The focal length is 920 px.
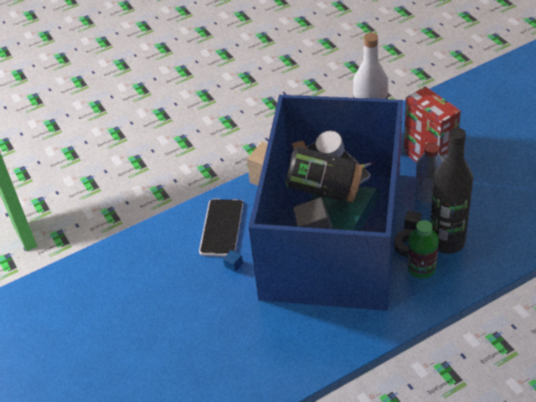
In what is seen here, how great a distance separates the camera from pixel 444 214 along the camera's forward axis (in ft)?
5.962

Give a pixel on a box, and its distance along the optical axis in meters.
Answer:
(428,122), 1.969 meters

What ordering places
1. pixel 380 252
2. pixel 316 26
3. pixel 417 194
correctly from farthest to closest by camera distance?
pixel 316 26, pixel 417 194, pixel 380 252

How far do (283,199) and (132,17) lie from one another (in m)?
2.281

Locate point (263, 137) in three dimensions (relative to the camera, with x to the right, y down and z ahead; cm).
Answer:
(-1.7, -23.8, 345.9)

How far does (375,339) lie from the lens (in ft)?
5.787

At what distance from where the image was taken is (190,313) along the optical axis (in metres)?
1.840

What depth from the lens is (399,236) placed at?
1914 millimetres

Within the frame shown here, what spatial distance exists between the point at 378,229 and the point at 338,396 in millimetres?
876

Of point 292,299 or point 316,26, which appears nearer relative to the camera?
point 292,299

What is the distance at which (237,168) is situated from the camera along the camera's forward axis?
3.354 meters

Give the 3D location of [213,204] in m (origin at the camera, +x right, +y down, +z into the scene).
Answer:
(-0.121, 0.008, 2.033)

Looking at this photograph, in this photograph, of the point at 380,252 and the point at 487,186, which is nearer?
the point at 380,252

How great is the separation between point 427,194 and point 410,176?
0.360 feet

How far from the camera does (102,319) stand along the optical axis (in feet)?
6.059

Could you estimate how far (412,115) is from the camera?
79.04 inches

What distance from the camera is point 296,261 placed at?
174.2 centimetres

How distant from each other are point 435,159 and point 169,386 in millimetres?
710
